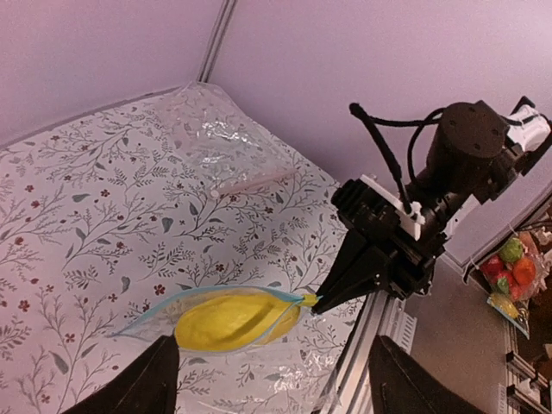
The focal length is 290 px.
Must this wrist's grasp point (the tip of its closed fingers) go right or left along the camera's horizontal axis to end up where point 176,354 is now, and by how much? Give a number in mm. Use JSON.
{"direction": "left", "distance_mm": 36}

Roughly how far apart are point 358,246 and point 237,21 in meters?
0.804

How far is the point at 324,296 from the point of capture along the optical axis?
9.57 inches

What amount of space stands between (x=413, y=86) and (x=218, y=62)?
0.593m

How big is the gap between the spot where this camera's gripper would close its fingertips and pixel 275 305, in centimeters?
14.9

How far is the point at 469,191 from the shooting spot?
0.220m

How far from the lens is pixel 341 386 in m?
0.379

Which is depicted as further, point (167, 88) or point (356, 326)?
point (167, 88)

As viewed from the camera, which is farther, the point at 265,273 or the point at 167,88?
the point at 167,88

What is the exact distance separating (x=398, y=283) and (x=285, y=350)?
0.737ft

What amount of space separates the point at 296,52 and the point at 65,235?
2.291 ft

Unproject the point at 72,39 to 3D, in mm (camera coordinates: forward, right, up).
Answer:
(426, -399, 325)

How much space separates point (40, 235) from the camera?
0.344 metres

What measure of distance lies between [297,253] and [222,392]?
0.943 ft

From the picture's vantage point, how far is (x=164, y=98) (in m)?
0.721

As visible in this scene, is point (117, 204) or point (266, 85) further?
point (266, 85)

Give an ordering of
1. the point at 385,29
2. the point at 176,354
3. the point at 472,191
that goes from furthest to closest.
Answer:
the point at 385,29, the point at 472,191, the point at 176,354

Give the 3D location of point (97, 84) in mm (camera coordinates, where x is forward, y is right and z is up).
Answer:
(561, -409, 274)

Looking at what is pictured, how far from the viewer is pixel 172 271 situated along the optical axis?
41.2 cm

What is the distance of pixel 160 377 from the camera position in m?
0.076

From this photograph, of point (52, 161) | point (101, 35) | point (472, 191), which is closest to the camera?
point (472, 191)

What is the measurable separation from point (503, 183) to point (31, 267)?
23.26 inches

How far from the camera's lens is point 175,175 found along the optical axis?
21.58 inches

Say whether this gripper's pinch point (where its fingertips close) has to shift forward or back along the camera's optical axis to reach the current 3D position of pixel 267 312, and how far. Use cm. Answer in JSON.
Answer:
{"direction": "forward", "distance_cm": 14.2}

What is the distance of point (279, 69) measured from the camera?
30.65 inches

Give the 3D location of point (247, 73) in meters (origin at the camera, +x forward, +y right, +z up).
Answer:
(0.832, -0.076, 0.392)

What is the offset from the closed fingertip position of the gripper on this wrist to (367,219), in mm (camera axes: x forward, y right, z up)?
(79, 57, 42)
